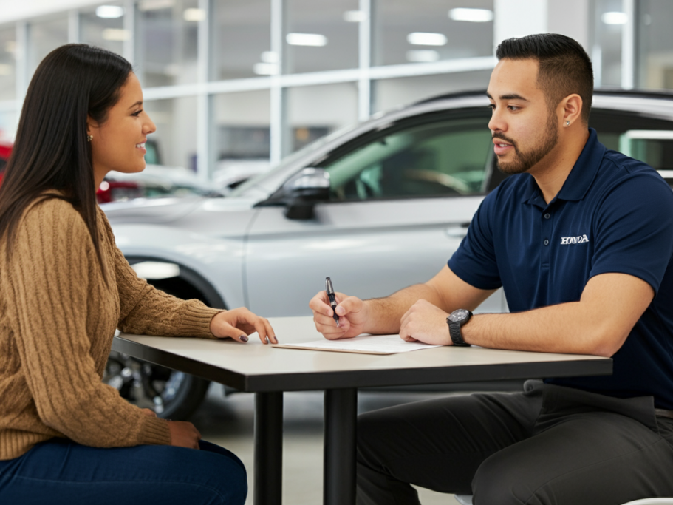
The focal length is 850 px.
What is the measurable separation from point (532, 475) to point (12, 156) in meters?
1.21

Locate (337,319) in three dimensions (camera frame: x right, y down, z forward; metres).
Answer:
(0.00, 0.16, 2.03)

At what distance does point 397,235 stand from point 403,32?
222 inches

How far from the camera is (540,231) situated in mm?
2115

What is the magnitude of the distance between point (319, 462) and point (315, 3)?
23.6 ft

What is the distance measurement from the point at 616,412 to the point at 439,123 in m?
2.25

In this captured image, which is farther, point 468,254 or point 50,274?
point 468,254

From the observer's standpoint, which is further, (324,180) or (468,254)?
(324,180)

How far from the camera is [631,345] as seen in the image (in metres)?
1.92

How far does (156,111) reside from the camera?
1150 cm

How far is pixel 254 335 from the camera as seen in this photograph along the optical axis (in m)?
2.11

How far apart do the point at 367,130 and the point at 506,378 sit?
2503mm

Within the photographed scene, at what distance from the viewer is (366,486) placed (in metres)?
2.15

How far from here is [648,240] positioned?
6.04ft

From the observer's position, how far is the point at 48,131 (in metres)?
1.66

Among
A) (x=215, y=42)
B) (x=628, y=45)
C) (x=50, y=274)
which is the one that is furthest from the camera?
(x=215, y=42)

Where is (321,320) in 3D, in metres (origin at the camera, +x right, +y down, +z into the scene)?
(-0.04, 0.16, 2.03)

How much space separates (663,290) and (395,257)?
190 cm

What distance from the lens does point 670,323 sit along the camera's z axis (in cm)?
193

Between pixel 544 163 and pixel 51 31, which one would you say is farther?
pixel 51 31

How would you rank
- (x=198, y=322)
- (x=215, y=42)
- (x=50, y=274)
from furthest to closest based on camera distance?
(x=215, y=42) → (x=198, y=322) → (x=50, y=274)

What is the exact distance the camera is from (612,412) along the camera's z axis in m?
1.92

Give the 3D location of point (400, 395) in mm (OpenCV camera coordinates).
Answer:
(349, 778, 4642)
